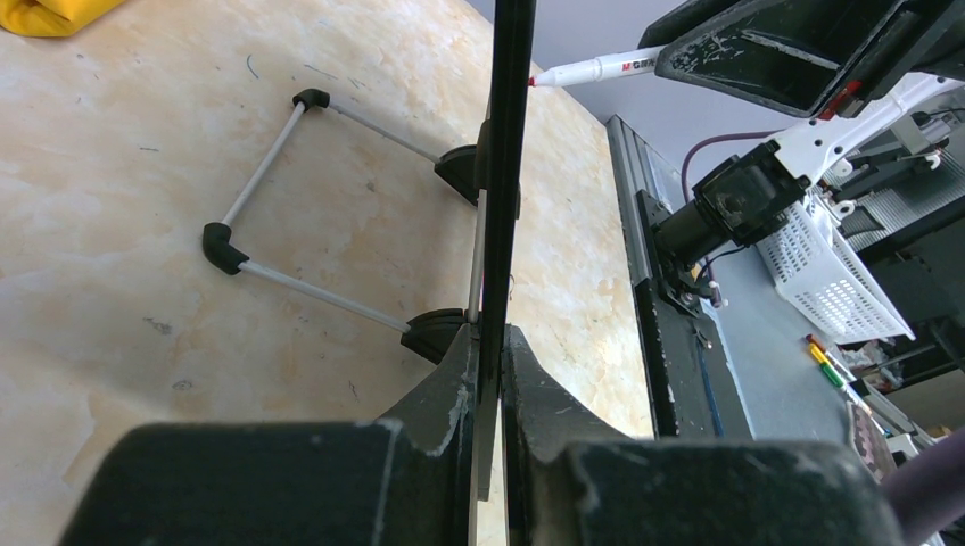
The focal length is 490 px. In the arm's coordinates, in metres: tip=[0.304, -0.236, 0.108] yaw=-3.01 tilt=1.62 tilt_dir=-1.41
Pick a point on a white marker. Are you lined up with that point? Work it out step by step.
White marker: pixel (632, 63)
Where the gripper would land if lowered straight down: (354, 451)
Offset right in the image: about 0.031 m
Offset up in the image: about 0.121 m
Image right, in the arm's axes = (cos(yaw), sin(yaw)) = (cos(-3.01), sin(-3.01)) = (-0.991, -0.131)
Image up, in the arm's axes = (-sin(yaw), cos(yaw)) = (0.131, -0.991)
Move = offset right * image right + offset up * image up = 0.031 * (-0.991, -0.131) + 0.121 * (0.131, -0.991) = (-0.015, -0.124) m
New position = tip + move = (0.304, -0.236) + (-0.015, -0.124) = (0.289, -0.360) m
Distance to move = sqrt((-0.015)^2 + (-0.124)^2) = 0.125 m
Lined up (within 0.02 m)? 0.125 >= 0.02, so no
